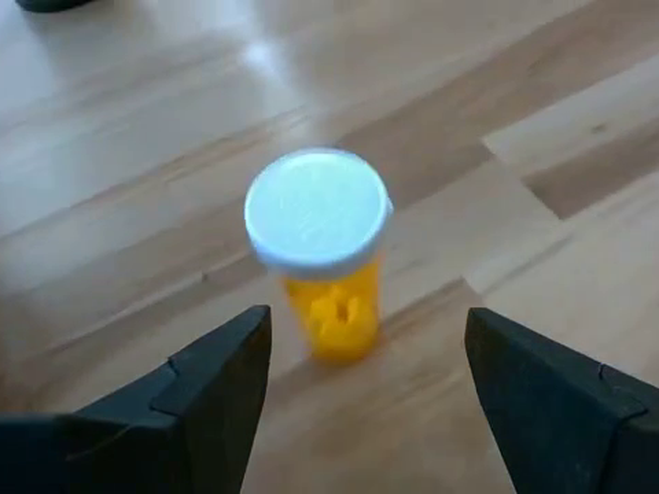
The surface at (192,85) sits 9 inches from the camera.
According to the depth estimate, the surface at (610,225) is 6 inches from the camera.
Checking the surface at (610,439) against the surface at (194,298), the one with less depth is the surface at (610,439).
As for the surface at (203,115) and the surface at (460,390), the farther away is the surface at (203,115).
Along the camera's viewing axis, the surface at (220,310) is 6 inches out.
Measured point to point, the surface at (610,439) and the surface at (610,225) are 5 inches apart.
